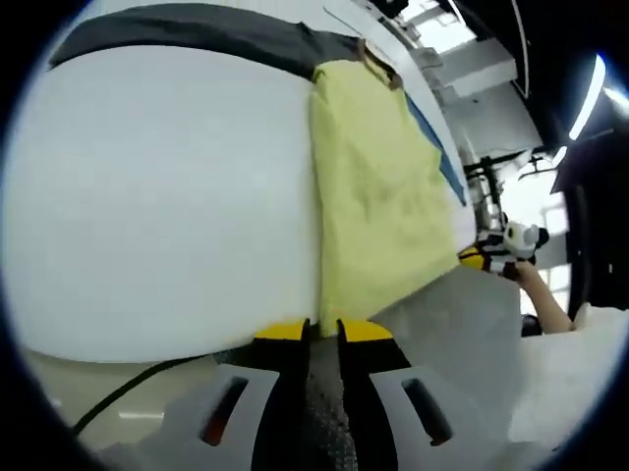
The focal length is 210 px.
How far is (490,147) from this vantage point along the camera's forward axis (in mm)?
3086

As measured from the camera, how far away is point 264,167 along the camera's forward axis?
0.440ft

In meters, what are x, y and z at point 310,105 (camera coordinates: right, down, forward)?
(-0.012, -0.121, 0.176)

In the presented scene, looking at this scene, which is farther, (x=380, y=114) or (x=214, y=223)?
(x=380, y=114)

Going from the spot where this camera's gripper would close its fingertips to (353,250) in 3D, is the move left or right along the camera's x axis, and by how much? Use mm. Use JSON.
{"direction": "right", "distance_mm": 26}

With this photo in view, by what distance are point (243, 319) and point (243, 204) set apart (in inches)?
2.71

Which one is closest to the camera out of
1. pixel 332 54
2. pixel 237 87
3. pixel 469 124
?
pixel 237 87

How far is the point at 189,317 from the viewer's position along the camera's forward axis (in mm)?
87

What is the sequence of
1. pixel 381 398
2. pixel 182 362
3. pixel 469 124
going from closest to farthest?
pixel 381 398
pixel 182 362
pixel 469 124

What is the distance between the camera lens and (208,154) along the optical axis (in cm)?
10.9

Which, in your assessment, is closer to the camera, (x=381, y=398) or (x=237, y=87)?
(x=381, y=398)

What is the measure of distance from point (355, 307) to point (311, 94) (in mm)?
201

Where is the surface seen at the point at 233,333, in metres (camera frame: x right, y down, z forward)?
(-0.051, 0.059, 0.101)

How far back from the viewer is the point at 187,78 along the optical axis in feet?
0.32

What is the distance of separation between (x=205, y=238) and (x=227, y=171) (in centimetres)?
4.4

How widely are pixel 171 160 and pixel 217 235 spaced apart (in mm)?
54

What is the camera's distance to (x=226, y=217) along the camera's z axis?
11.2 cm

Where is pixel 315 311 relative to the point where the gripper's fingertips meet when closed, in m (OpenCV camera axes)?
(-0.002, 0.007, 0.017)

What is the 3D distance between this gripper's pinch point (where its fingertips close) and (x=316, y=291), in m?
0.02

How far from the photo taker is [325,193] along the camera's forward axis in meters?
0.15

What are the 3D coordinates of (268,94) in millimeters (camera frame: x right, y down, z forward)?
(-46, -116, 146)

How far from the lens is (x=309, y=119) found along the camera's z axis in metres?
0.17

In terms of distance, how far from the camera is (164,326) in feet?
0.25

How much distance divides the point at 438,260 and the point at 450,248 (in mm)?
61

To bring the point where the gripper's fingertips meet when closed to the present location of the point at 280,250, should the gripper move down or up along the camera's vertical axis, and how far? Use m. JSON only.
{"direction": "up", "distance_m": 0.038}

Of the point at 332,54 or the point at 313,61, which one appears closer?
the point at 313,61

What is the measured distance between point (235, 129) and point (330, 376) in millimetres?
195
